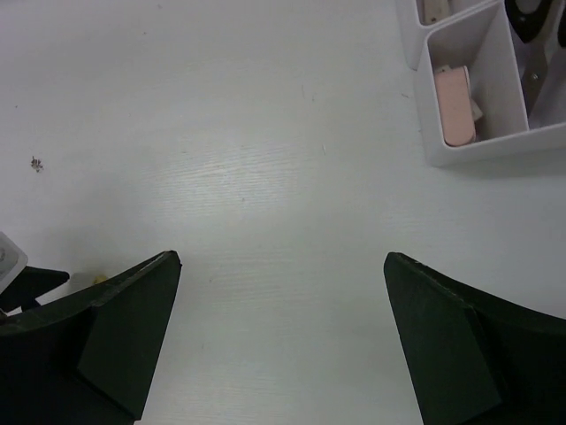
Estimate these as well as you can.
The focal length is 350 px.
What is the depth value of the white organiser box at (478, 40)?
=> 26.8 cm
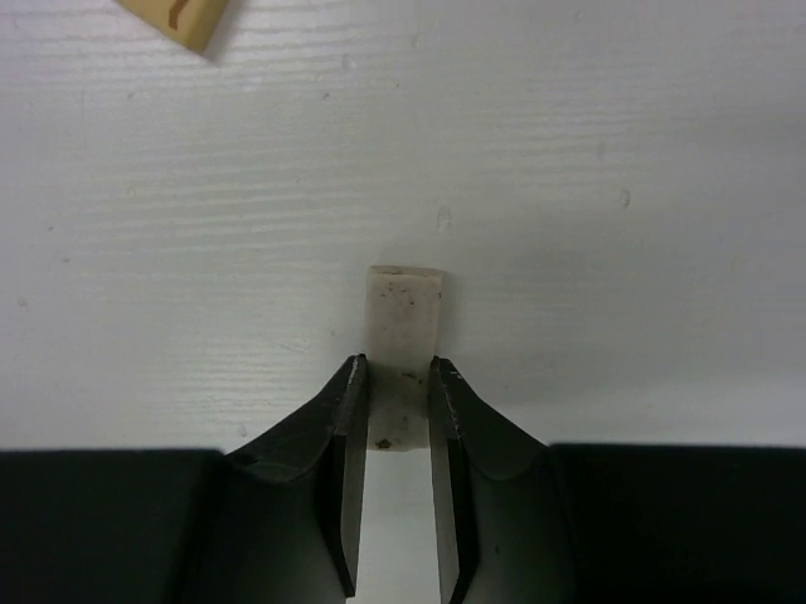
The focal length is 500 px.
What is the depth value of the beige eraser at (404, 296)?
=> 13.6 cm
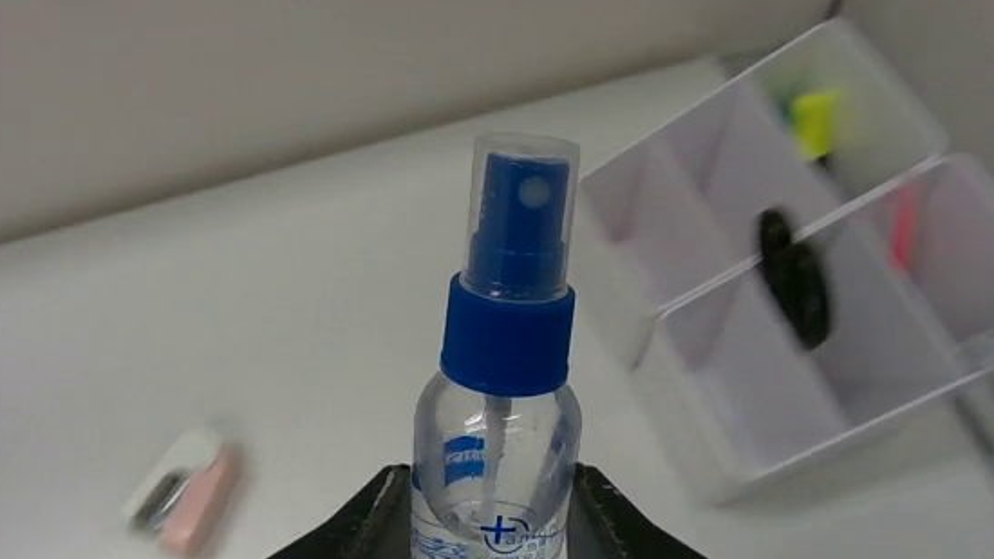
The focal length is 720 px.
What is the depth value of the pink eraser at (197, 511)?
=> 37.2 cm
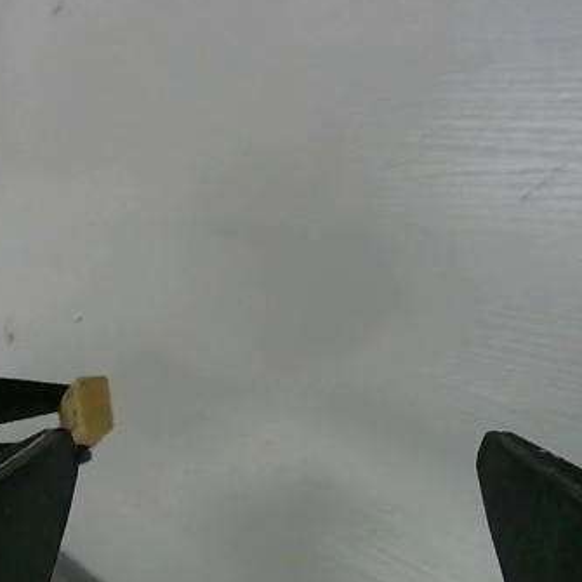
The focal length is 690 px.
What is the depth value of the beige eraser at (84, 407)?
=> 26.5 cm
